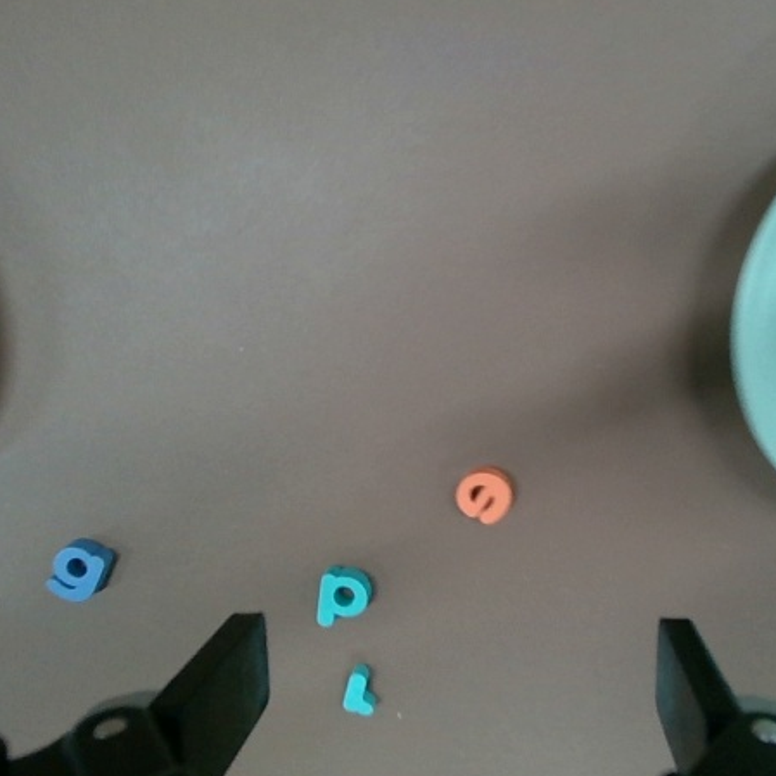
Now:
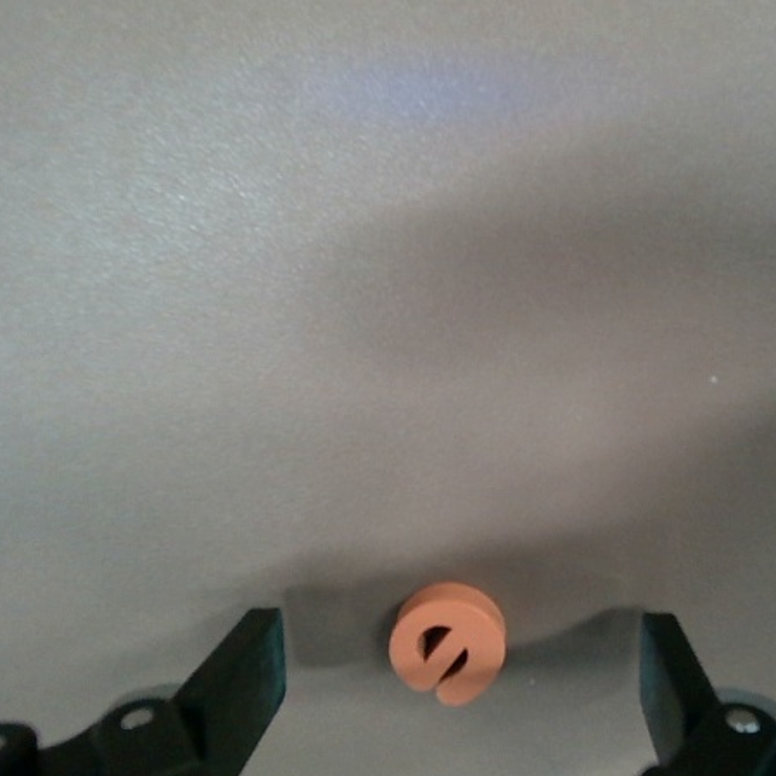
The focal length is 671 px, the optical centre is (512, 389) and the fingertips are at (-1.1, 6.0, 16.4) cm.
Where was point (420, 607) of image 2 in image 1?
[472, 477]
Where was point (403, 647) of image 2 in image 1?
[462, 493]
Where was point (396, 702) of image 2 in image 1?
[454, 517]
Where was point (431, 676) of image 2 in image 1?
[475, 509]
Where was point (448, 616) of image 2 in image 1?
[486, 481]
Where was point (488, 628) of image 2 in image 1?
[506, 489]
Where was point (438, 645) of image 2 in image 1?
[479, 494]
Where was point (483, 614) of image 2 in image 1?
[503, 483]
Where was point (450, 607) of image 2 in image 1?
[487, 477]
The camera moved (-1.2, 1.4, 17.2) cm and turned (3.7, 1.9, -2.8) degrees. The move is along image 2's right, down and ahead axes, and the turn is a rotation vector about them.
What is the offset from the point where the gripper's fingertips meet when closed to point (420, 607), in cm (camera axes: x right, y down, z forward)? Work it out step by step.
Same point in image 1: (472, 477)
Lens distortion: small
Without the rotation = (472, 477) rotated by (-3.7, -1.9, 2.8) degrees = (444, 519)
Shift in y = 519 - 607 = -88 px
Pixels from centre = 519 - 389 = 130 px
Depth = (focal length * move down - pixels from centre * move ahead) / shift = (671 * 1.4 - 130 * 17.2) / (-88) = (939.4 - 2236) / (-88) = -1296.6 / (-88) = 14.7 cm
Right of the camera = (x - centre x) * depth / focal length = (420 - 512) * 14.7 / 671 = -2.0 cm
Down from the camera = (y - centre y) * depth / focal length = (607 - 389) * 14.7 / 671 = 4.8 cm
From the fingertips = (right, down, depth) - fingertips = (-2.0, 4.8, 14.7) - (-1.1, 6.0, 16.4) = (-0.9, -1.2, -1.7) cm
If I closed now, would that point be between the fingertips? maybe
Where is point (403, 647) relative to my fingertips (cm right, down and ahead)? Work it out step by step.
Same point in image 1: (462, 493)
Lens distortion: small
Without the rotation = (462, 493) rotated by (-3.7, -1.9, 2.8) degrees = (433, 535)
Shift in y = 535 - 647 = -112 px
Pixels from centre = 535 - 389 = 146 px
Depth = (focal length * move down - pixels from centre * move ahead) / shift = (671 * 1.4 - 146 * 17.2) / (-112) = (939.4 - 2511.2) / (-112) = -1571.8 / (-112) = 14.0 cm
Right of the camera = (x - centre x) * depth / focal length = (403 - 512) * 14.0 / 671 = -2.3 cm
Down from the camera = (y - centre y) * depth / focal length = (647 - 389) * 14.0 / 671 = 5.4 cm
From the fingertips = (right, down, depth) - fingertips = (-2.3, 5.4, 14.0) - (-1.1, 6.0, 16.4) = (-1.2, -0.6, -2.4) cm
If I closed now, would that point be between the fingertips? yes
